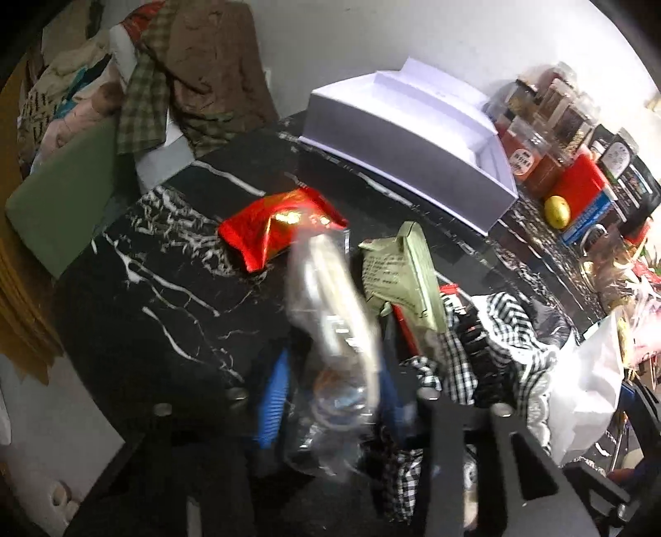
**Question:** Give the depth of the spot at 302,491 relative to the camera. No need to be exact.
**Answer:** It's 0.10 m away.

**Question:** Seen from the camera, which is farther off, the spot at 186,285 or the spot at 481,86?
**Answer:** The spot at 481,86 is farther.

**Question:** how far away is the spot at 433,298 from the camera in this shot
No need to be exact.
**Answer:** Estimated at 0.11 m.

